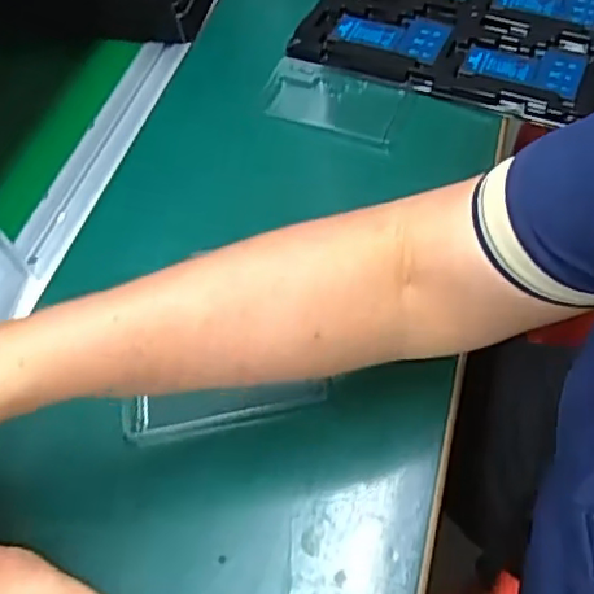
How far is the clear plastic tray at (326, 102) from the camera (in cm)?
65.2
